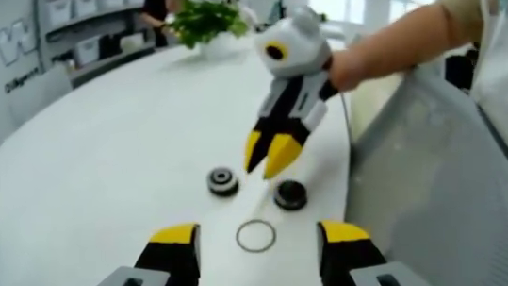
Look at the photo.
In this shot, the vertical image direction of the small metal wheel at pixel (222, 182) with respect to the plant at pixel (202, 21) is down.
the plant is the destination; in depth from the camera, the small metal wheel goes farther
